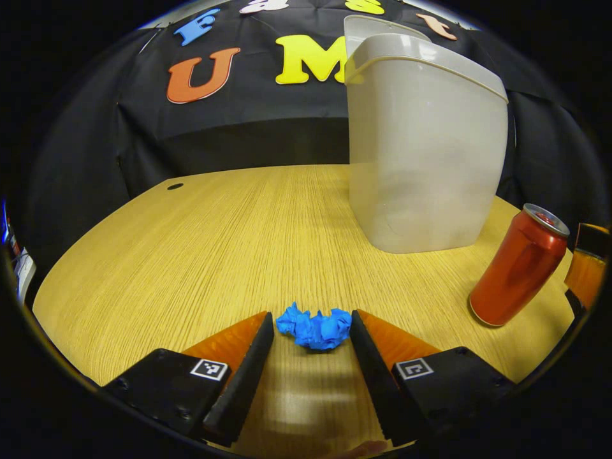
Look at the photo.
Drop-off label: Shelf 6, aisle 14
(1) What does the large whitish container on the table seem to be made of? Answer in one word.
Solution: Plastic
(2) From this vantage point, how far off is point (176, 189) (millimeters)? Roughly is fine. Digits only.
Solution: 454
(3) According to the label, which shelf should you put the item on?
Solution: Shelf 6
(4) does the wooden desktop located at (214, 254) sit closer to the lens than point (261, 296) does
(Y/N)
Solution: N
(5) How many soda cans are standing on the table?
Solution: There is one can on the table.
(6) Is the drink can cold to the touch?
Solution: I can't tell its temperature from a photo.
